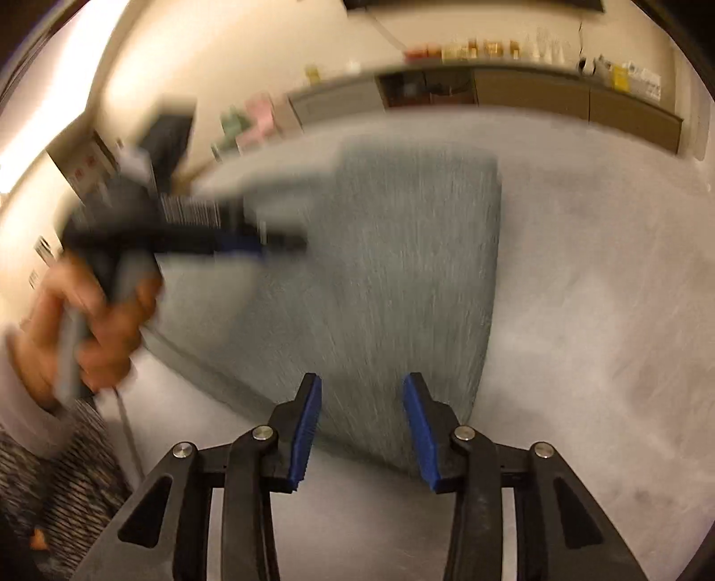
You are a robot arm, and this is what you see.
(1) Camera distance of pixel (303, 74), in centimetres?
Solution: 134.5 centimetres.
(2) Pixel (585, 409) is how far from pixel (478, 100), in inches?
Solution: 55.2 inches.
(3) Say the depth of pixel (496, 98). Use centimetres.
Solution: 90.5 centimetres.
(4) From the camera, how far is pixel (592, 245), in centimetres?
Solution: 22.7 centimetres.
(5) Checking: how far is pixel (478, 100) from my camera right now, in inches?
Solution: 37.8 inches.
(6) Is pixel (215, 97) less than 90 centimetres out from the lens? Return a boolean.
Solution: False
